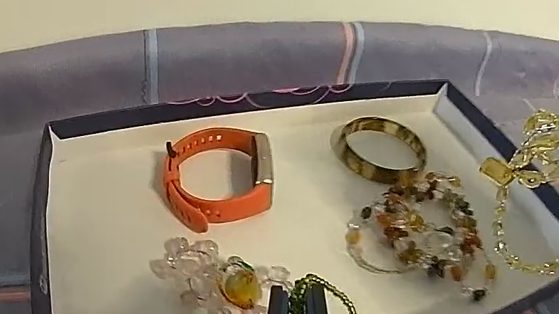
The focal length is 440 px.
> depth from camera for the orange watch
approximately 0.220 meters
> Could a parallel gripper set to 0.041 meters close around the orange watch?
no
